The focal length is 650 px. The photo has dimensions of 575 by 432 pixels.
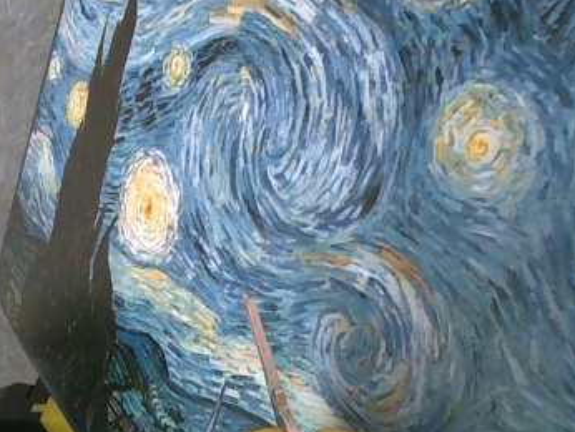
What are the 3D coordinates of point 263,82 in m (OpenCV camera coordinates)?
(-0.004, -0.022, 0.109)

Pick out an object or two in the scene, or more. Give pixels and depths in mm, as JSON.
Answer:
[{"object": "key", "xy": [273, 384], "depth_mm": 105}]

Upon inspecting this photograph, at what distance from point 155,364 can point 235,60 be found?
61 mm

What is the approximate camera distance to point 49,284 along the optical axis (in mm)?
165

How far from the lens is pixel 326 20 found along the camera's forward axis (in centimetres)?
10.0

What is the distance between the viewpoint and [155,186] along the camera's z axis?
0.431ft

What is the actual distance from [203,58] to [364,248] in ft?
0.170

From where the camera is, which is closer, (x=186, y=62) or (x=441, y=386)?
(x=441, y=386)

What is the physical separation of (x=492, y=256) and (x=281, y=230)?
37 mm

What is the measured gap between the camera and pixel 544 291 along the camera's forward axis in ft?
0.246

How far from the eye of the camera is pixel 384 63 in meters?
0.092

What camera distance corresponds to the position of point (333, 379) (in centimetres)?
9.6

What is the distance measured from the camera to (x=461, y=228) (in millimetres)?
83

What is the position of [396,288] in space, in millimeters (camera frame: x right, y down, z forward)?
(15, 10, 89)

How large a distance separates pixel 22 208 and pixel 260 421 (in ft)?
0.338

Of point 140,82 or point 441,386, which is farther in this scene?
point 140,82

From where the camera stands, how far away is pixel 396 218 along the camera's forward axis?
0.293 feet

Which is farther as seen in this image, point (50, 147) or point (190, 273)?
point (50, 147)
